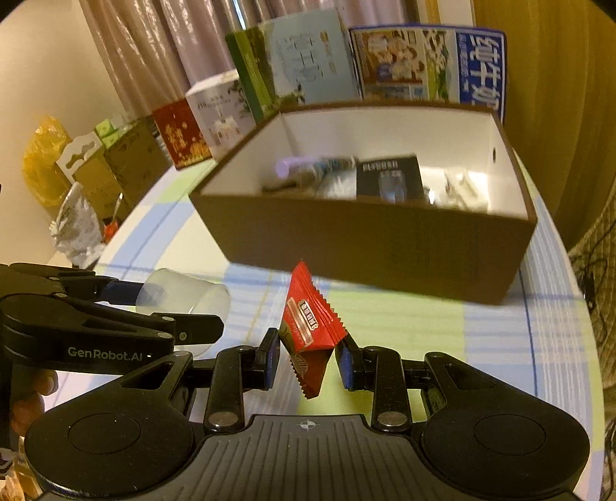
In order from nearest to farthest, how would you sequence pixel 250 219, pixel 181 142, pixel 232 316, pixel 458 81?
pixel 250 219 < pixel 232 316 < pixel 458 81 < pixel 181 142

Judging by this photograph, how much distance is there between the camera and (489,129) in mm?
316

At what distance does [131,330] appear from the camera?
10.8cm

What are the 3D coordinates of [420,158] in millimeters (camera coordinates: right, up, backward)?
(177, 171, -408)

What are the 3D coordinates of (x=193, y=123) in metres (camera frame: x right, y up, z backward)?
(-0.260, 0.321, -0.552)

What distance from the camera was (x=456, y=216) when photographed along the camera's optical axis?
0.19m

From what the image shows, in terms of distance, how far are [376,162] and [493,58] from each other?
0.32 metres

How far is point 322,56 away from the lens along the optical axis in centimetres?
38.9

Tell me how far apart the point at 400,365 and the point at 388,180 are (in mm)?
277

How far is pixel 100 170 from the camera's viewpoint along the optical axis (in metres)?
0.94

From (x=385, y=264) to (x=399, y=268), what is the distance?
14mm

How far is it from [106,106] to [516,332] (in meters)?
2.23

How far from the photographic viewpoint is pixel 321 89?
1.451 feet

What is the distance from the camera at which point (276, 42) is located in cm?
37.7

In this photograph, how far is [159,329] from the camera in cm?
12.9

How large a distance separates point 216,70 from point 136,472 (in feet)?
5.58

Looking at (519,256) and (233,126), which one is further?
(233,126)

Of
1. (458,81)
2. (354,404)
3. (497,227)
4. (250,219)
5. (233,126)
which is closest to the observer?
(497,227)

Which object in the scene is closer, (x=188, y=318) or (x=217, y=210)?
(x=188, y=318)

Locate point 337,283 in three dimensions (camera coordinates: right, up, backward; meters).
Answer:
(0.032, -0.019, -0.322)

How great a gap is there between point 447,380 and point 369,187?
11.17 inches

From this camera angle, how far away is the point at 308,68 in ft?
1.35
